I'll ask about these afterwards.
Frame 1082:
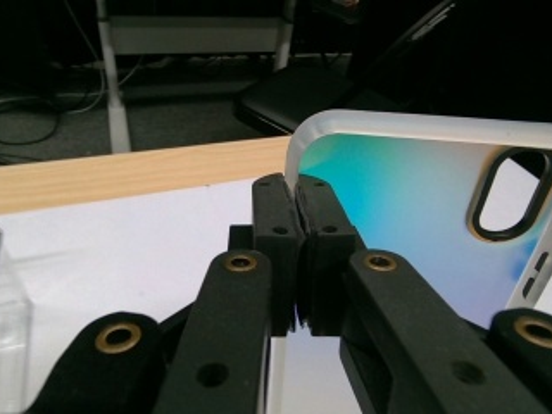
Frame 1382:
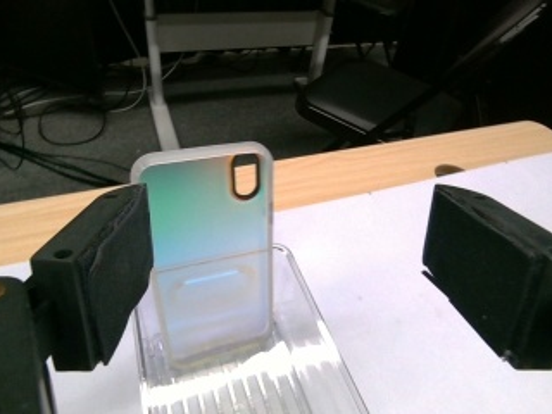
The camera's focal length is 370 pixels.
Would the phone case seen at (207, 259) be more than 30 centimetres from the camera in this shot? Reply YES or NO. NO
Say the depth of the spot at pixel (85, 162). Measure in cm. 130.6 centimetres
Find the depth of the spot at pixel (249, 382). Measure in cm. 24.5 centimetres
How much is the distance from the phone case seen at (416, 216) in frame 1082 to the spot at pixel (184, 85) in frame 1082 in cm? 184.6 centimetres
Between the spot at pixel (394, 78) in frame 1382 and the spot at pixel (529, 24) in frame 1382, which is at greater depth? The spot at pixel (394, 78) in frame 1382
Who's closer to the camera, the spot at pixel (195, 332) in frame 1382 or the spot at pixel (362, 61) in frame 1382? The spot at pixel (195, 332) in frame 1382
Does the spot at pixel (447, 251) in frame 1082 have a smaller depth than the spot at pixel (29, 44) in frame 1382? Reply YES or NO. YES
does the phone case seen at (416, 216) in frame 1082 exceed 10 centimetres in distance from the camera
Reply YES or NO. YES
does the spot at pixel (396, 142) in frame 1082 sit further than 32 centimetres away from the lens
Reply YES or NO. NO
